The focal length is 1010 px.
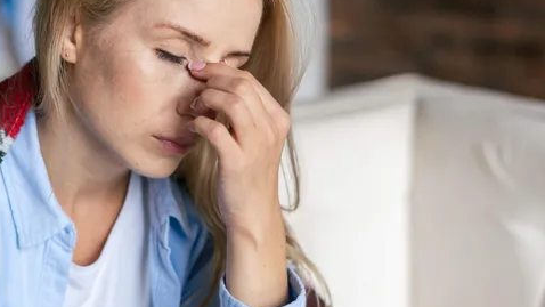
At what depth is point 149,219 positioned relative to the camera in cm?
140

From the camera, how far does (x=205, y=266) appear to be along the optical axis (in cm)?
142

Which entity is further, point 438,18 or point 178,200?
point 438,18

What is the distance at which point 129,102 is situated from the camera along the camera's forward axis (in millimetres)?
1186

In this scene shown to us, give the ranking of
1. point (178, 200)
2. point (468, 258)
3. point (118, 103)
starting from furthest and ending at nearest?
point (468, 258) → point (178, 200) → point (118, 103)

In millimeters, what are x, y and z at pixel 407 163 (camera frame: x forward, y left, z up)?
(1924, -257, -20)

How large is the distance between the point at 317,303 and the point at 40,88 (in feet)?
1.64

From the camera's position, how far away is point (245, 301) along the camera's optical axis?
1234 mm

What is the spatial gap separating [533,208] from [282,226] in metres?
0.63

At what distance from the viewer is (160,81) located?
119 cm

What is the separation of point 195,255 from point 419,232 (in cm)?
61

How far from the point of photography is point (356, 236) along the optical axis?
1802 mm

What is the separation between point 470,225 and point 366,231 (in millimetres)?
184

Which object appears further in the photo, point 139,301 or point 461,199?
point 461,199

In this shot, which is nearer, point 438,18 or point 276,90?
point 276,90

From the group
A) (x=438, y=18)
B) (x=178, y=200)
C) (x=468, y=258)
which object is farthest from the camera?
(x=438, y=18)

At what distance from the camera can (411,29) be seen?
14.2 ft

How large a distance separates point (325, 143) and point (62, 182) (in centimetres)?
57

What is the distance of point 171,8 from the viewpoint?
3.83 feet

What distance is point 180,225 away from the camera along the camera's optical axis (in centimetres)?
139

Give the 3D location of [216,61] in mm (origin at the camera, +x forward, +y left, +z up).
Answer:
(1206, 68, 110)

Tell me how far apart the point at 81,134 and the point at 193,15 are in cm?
24

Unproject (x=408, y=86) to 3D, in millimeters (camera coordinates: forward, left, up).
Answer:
(2068, -277, 137)
